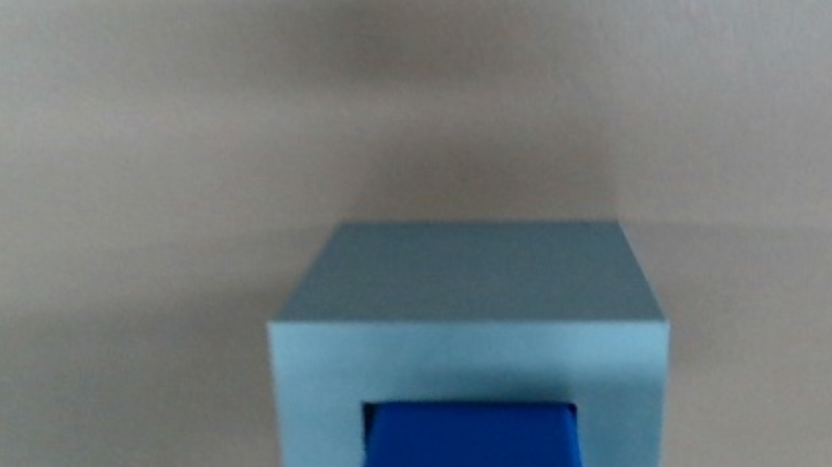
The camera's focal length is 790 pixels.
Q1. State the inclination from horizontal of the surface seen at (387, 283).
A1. 89 deg

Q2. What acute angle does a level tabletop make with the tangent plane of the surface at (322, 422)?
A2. 0 deg

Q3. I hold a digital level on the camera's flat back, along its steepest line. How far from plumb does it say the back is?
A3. 72 deg

